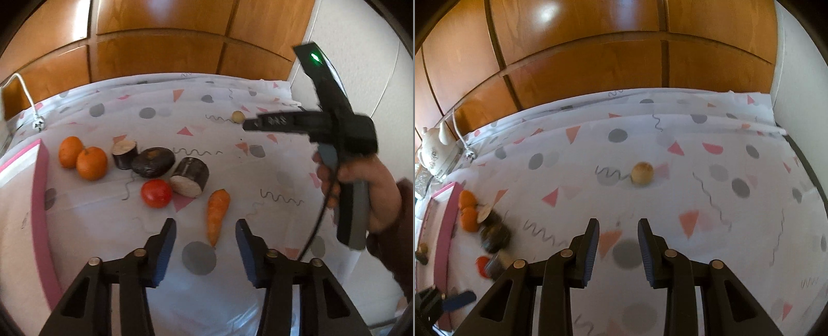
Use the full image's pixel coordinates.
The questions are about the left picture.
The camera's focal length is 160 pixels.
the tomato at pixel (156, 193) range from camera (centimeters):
14
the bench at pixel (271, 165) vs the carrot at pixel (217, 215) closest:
carrot
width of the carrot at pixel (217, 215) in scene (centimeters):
2
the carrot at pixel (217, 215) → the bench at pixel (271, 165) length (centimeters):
14
